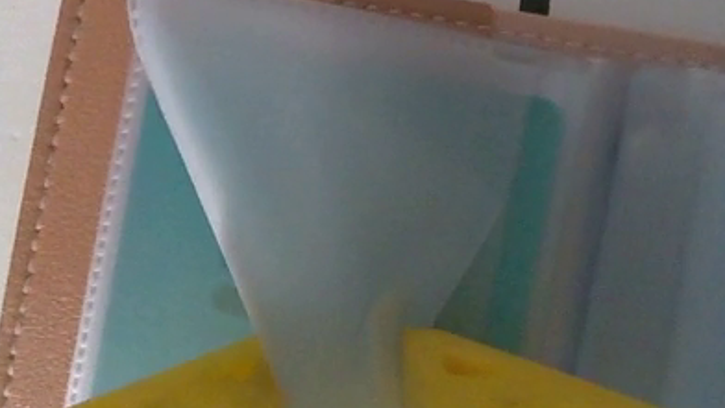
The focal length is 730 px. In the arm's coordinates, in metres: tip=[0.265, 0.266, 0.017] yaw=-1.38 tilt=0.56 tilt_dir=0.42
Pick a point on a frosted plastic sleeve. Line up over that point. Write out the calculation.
Frosted plastic sleeve: pixel (315, 133)
Where the gripper would land: (353, 360)
Offset right in the picture ≈ -0.004 m
Offset up in the picture ≈ 0.030 m
Picture right, in the arm's axes = (cos(yaw), sin(yaw)) = (cos(-1.38), sin(-1.38)) = (0.190, -0.982)
Picture up, in the arm's axes = (-sin(yaw), cos(yaw)) = (0.982, 0.190)
Move = offset right × picture right + offset up × picture up = -0.004 × (0.190, -0.982) + 0.030 × (0.982, 0.190) = (0.029, 0.010) m
Goal = tip + move = (0.265, 0.266) + (0.029, 0.010) = (0.294, 0.276) m
Length of the move = √(0.029² + 0.010²) = 0.031 m
Already lined up (within 0.02 m)? 0.031 ≥ 0.02, so no
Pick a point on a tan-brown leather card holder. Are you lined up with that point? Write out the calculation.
Tan-brown leather card holder: pixel (54, 205)
Where the gripper would land: (353, 360)
Offset right in the picture ≈ -0.044 m
Offset up in the picture ≈ 0.021 m
Picture right, in the arm's axes = (cos(yaw), sin(yaw)) = (cos(-1.38), sin(-1.38)) = (0.190, -0.982)
Picture up, in the arm's axes = (-sin(yaw), cos(yaw)) = (0.982, 0.190)
Move = offset right × picture right + offset up × picture up = -0.044 × (0.190, -0.982) + 0.021 × (0.982, 0.190) = (0.012, 0.047) m
Goal = tip + move = (0.265, 0.266) + (0.012, 0.047) = (0.277, 0.313) m
Length of the move = √(0.012² + 0.047²) = 0.049 m
Lined up (within 0.02 m)? 0.049 ≥ 0.02, so no
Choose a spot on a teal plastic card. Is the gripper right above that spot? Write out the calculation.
Teal plastic card: pixel (176, 261)
Where the gripper would land: (353, 360)
Offset right in the picture ≈ -0.025 m
Offset up in the picture ≈ 0.013 m
Picture right, in the arm's axes = (cos(yaw), sin(yaw)) = (cos(-1.38), sin(-1.38)) = (0.190, -0.982)
Picture up, in the arm's axes = (-sin(yaw), cos(yaw)) = (0.982, 0.190)
Move = offset right × picture right + offset up × picture up = -0.025 × (0.190, -0.982) + 0.013 × (0.982, 0.190) = (0.008, 0.027) m
Goal = tip + move = (0.265, 0.266) + (0.008, 0.027) = (0.273, 0.293) m
Length of the move = √(0.008² + 0.027²) = 0.028 m
Lined up (within 0.02 m)? 0.028 ≥ 0.02, so no
